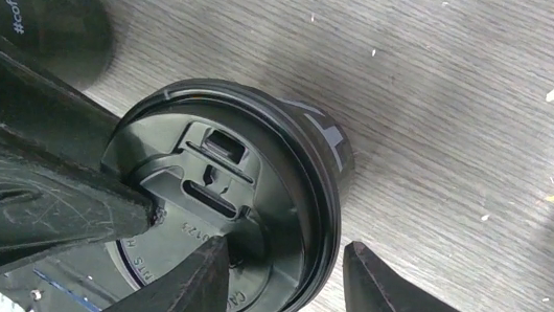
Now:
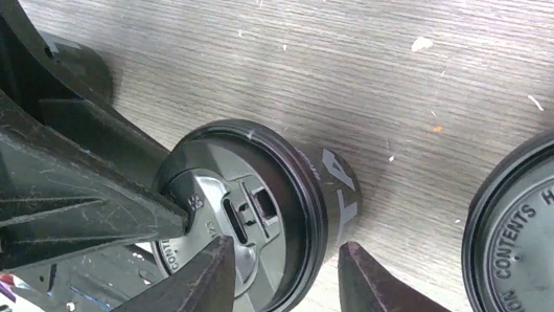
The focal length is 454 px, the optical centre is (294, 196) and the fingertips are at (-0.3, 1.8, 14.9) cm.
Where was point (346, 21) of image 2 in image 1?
[467, 40]
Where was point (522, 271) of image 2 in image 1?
out of view
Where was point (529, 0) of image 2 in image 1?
out of view
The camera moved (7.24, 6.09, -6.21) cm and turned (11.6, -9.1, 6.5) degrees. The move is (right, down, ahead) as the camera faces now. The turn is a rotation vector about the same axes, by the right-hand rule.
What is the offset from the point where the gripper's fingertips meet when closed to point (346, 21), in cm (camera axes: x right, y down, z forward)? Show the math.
Match in image 1: (467, 40)
Lens distortion: small
Without the rotation = (467, 40) rotated by (-11.6, 9.1, -6.5) degrees = (529, 107)
Shift in x = 529 − 346 = 183 px
Pixels from centre = 529 − 294 = 235 px
Depth = (focal length × move right − pixels from centre × move ahead) ÷ shift = (454 × 7.24 − 235 × (-6.21)) ÷ 183 = (3286.96 − (-1459.35)) ÷ 183 = 4746.31 ÷ 183 = 25.9 cm
Right of the camera = (x − centre x) × depth ÷ focal length = (346 − 294) × 25.9 ÷ 454 = 3.0 cm
Down from the camera = (y − centre y) × depth ÷ focal length = (21 − 196) × 25.9 ÷ 454 = -10.0 cm
Offset = (right, down, depth) − fingertips = (3.0, -10.0, 25.9) − (-0.3, 1.8, 14.9) = (3.3, -11.8, 11.0) cm
Would closing now pinch that exact spot? no
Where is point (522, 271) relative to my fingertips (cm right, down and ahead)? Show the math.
Match in image 1: out of view, so can't triangulate
Depth by eye ≈ 13.8 cm
Right of the camera = (x − centre x) × depth ÷ focal length = (522 − 294) × 13.8 ÷ 454 = 6.9 cm
Down from the camera = (y − centre y) × depth ÷ focal length = (271 − 196) × 13.8 ÷ 454 = 2.3 cm
Offset = (right, down, depth) − fingertips = (6.9, 2.3, 13.8) − (-0.3, 1.8, 14.9) = (7.2, 0.5, -1.1) cm
Would closing now pinch that exact spot? no
